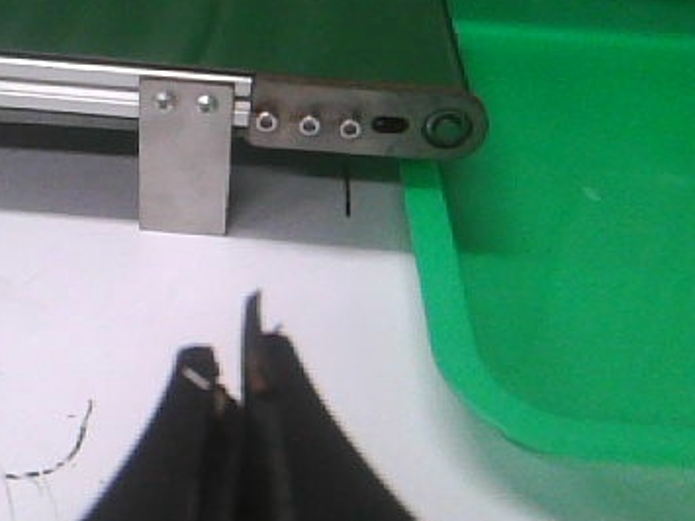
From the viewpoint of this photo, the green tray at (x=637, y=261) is 36.4 centimetres away.
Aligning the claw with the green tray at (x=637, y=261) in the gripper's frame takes 15.2 centimetres to the right and 9.6 centimetres down.
